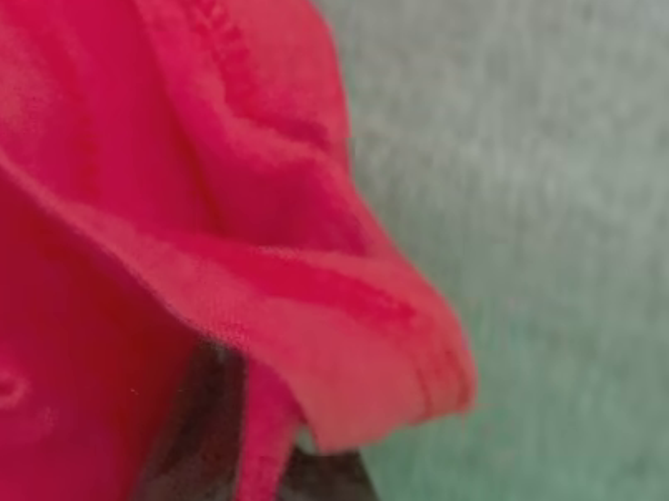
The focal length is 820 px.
Find the depth of point column 543, row 352.
Answer: 106mm
Can you tell how far point column 459, row 272 is from the camera?
Answer: 104mm
Roughly how far is point column 459, row 272 from point column 477, row 163 in the actual scene?
Answer: 14mm
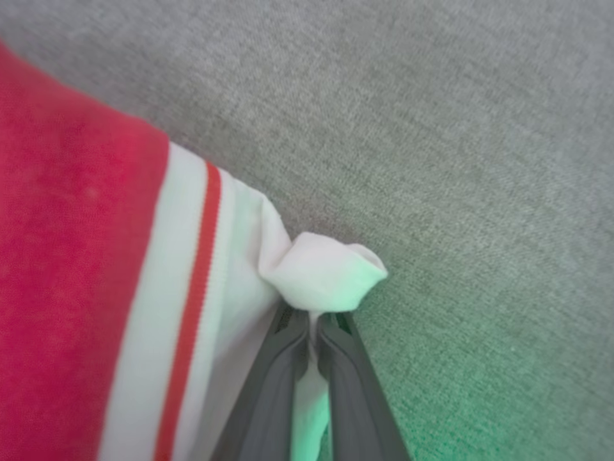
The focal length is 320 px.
Find the depth of point column 425, row 337.
Answer: 80mm
Can you tell how far point column 413, row 409 is from the camera?
Answer: 79mm
Roughly how far is point column 497, row 381 from point column 197, row 32 in the actual scene?
Answer: 125mm
